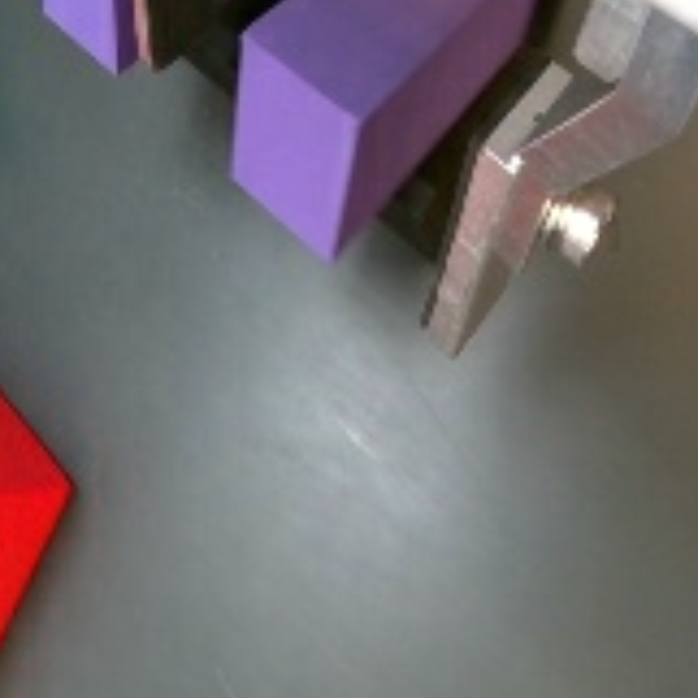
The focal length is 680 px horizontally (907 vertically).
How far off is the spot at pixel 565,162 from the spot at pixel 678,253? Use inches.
Best guess: 4.4 inches.
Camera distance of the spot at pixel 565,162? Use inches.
The depth is 4.3 inches.
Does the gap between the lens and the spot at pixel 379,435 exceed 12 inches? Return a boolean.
False
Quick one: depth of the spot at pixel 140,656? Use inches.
Its depth is about 9.0 inches.
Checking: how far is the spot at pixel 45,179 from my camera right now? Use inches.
It's about 9.9 inches away.
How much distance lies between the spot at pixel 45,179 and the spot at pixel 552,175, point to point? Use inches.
Close to 8.2 inches.
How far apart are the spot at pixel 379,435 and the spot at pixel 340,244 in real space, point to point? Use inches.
About 3.0 inches.
